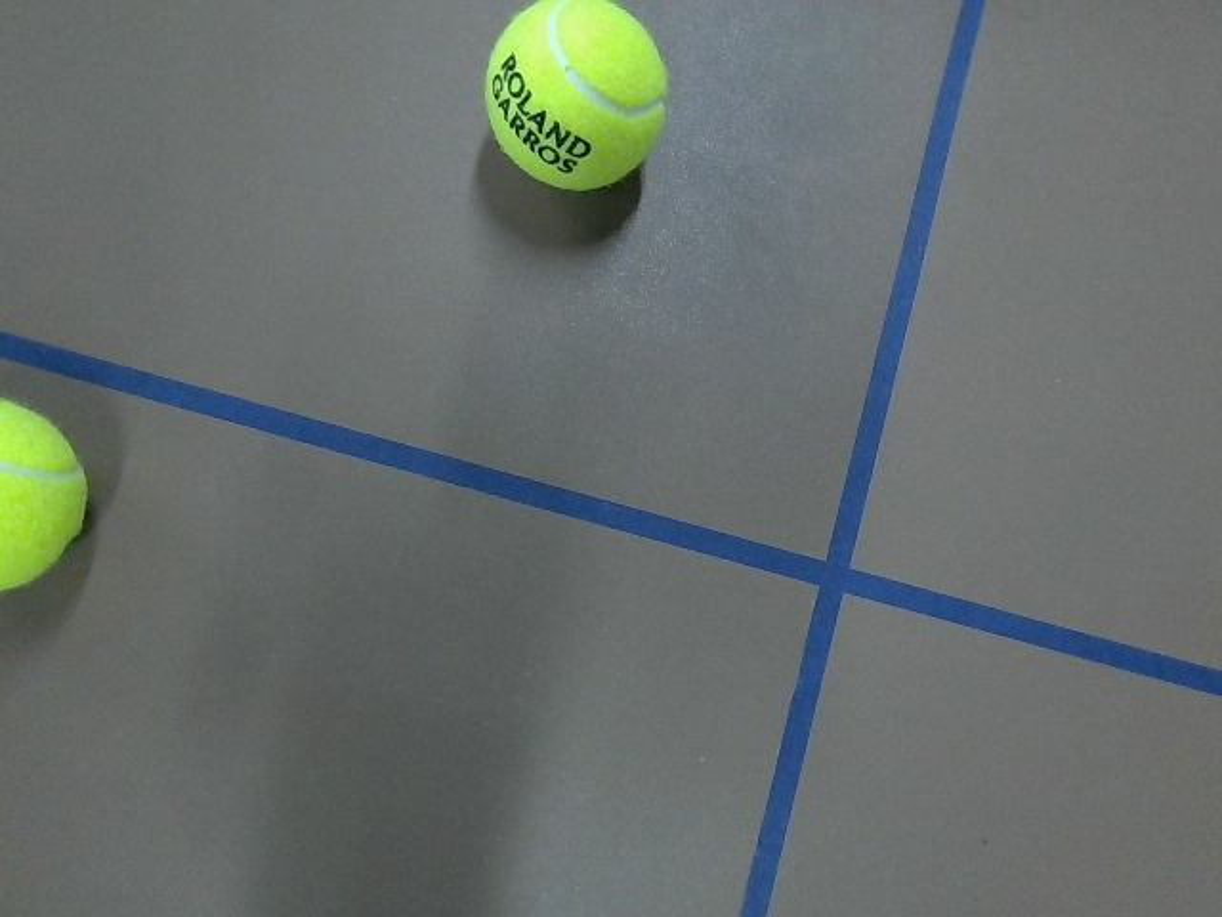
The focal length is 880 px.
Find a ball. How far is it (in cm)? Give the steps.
Position in the image: (575, 86)
Opposite edges: (485, 95), (665, 95)
Span in the image = 665 - 485 = 180 px
Actual span ~ 6.5 cm
Depth = focal length * actual span / span in the image = 880 * 6.5 / 180 = 31.8 cm
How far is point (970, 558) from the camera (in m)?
0.359
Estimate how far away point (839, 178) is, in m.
0.374
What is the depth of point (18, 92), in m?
0.355
